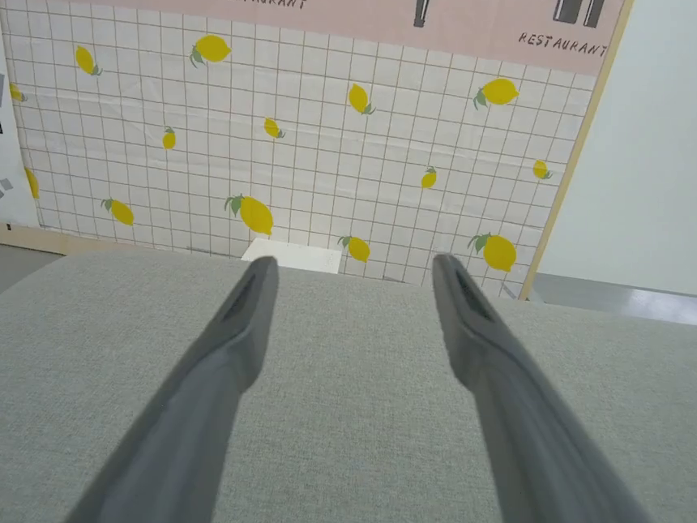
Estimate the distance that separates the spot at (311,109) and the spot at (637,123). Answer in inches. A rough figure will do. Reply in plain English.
The 3D distance between the spot at (311,109) and the spot at (637,123) comes to 32 in.
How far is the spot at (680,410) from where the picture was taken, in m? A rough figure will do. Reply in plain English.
From the viewpoint of this photo, the spot at (680,410) is 0.33 m away.
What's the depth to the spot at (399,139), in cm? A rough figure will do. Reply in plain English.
The spot at (399,139) lies at roughly 87 cm from the camera.
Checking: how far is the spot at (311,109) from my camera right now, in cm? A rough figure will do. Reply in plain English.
Along the camera's viewing axis, the spot at (311,109) is 85 cm out.
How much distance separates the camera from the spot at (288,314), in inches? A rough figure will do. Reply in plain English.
The z-distance from the camera to the spot at (288,314) is 15 in.
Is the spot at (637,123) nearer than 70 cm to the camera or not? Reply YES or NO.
NO
